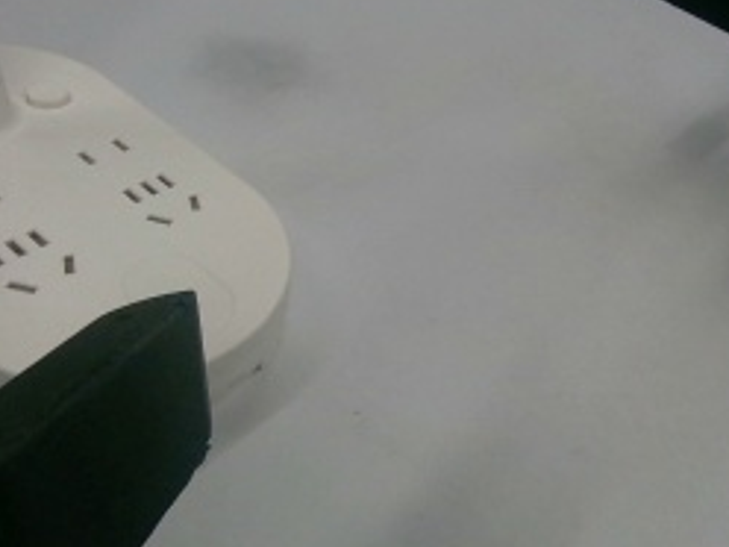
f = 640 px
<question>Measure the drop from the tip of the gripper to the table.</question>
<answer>Approximately 0.104 meters.</answer>
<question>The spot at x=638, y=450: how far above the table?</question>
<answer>Approximately 0.000 meters.</answer>
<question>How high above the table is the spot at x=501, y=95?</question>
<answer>Approximately 0.000 meters.</answer>
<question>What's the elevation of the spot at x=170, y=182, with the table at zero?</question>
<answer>Approximately 0.029 meters.</answer>
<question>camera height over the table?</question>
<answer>Approximately 0.184 meters.</answer>
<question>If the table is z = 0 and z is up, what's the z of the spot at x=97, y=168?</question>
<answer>Approximately 0.029 meters.</answer>
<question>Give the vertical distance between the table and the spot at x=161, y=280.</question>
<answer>Approximately 0.030 meters.</answer>
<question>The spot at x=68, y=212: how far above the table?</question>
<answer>Approximately 0.030 meters.</answer>
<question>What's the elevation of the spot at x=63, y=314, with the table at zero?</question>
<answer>Approximately 0.030 meters.</answer>
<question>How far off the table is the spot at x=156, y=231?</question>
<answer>Approximately 0.030 meters.</answer>
